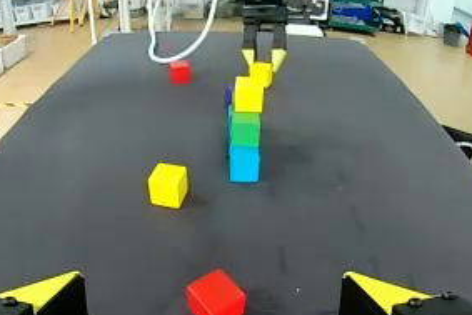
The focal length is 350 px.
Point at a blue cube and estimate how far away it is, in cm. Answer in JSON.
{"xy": [242, 157], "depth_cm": 37.1}
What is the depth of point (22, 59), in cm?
306.2
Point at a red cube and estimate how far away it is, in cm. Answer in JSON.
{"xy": [217, 299], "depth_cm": 22.7}
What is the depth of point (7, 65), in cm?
284.0
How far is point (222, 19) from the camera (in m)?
4.018
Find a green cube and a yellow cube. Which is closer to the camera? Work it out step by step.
Green cube: pixel (246, 124), depth ≈ 36.8 cm
Yellow cube: pixel (169, 182), depth ≈ 33.2 cm
Compare the depths: 33.2 < 36.8
Answer: yellow cube
